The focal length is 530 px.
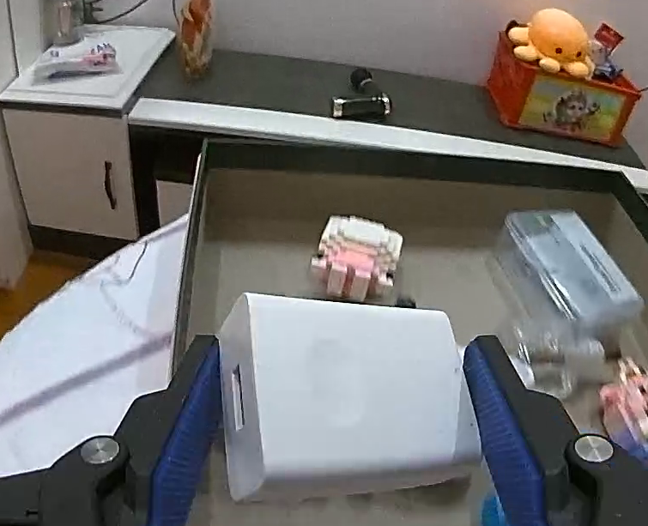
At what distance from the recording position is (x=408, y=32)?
1.175 metres

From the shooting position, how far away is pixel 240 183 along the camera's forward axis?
291mm

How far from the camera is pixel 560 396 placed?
243 mm

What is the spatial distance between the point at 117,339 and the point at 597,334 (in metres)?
0.250

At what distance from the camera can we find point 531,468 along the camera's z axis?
0.250 feet

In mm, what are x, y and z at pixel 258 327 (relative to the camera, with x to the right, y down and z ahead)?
(-12, 12, 99)

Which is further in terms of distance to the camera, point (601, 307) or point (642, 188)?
point (642, 188)

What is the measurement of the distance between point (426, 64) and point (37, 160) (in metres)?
0.945

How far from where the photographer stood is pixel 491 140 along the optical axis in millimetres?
1055

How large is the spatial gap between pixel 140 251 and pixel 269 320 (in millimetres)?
213

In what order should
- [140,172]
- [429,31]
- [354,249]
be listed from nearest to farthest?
[354,249]
[140,172]
[429,31]

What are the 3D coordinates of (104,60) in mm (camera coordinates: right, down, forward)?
(-461, -409, 973)

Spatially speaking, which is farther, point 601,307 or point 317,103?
point 317,103

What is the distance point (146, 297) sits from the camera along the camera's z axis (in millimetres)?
267

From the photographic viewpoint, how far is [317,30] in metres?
1.178

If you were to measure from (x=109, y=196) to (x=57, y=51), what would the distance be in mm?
354

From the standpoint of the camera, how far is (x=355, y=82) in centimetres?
111.3

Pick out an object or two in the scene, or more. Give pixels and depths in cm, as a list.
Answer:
- white box [345,407]: 9.8 cm
